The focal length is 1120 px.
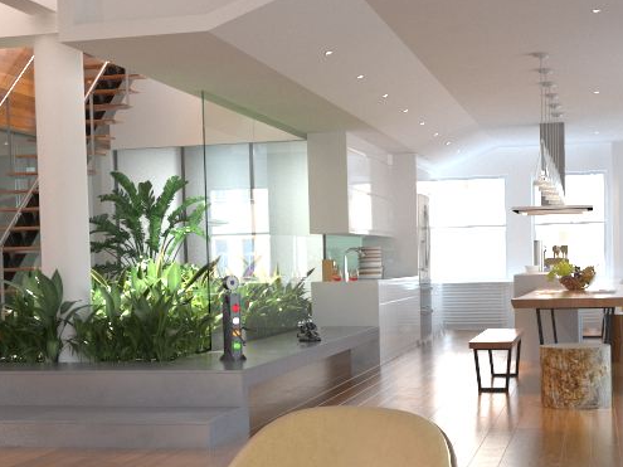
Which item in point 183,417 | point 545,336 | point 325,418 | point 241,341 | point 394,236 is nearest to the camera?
point 325,418

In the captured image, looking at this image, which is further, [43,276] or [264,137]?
[264,137]

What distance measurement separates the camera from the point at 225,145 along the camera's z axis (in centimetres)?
864

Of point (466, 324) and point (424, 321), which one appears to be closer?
point (424, 321)

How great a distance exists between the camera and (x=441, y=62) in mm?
8758

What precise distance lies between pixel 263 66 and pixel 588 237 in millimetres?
9158

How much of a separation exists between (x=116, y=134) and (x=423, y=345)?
4.23 m

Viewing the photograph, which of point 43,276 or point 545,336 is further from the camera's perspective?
point 545,336

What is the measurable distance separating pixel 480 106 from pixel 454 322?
4.99 m

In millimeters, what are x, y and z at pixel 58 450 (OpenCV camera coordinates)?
(-1399, 1198, 6136)

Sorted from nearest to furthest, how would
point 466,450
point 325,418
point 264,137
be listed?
point 325,418 → point 466,450 → point 264,137

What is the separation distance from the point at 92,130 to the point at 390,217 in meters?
4.46

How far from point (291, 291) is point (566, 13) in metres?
4.13

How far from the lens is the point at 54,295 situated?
24.6 feet

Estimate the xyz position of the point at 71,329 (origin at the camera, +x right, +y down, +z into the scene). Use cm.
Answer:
(-163, 65, 760)

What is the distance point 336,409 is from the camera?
1.98 m

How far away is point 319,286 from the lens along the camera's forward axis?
1096 cm

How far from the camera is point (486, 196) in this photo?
15.8 m

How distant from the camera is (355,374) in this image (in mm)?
9827

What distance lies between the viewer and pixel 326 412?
1982mm

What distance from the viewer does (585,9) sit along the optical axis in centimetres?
702

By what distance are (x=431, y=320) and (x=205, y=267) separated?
6148 mm

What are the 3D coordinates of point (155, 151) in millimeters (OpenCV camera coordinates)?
(-1672, -869, 12120)
